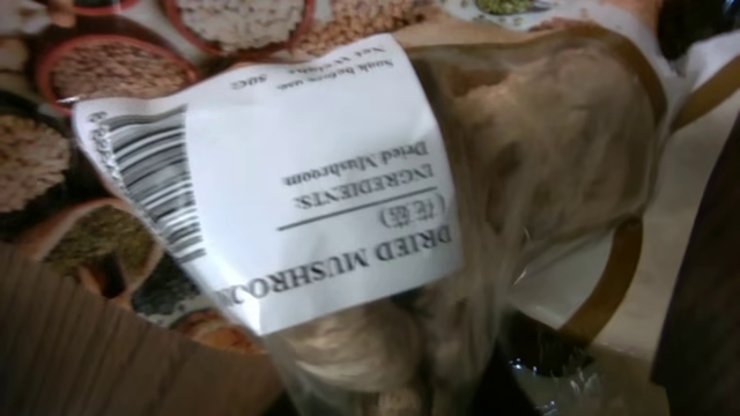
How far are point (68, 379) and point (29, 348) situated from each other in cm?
1.7

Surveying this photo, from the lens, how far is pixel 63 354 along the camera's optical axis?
0.124 m

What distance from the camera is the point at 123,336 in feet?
0.392

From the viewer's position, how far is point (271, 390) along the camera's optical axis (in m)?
0.115

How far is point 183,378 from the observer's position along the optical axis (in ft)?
0.391

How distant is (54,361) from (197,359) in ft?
0.173

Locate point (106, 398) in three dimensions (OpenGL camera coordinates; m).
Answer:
(-0.090, -0.064, -0.125)

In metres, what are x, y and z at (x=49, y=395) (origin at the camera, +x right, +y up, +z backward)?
(-0.112, -0.065, -0.128)

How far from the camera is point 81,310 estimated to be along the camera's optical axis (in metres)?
0.120

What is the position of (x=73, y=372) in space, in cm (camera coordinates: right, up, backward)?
(-10.1, -5.5, -12.5)

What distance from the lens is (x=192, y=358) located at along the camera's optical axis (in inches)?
4.62

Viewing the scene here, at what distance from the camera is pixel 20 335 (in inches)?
4.93

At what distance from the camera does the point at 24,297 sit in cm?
12.2

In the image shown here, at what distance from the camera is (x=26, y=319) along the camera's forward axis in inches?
4.87
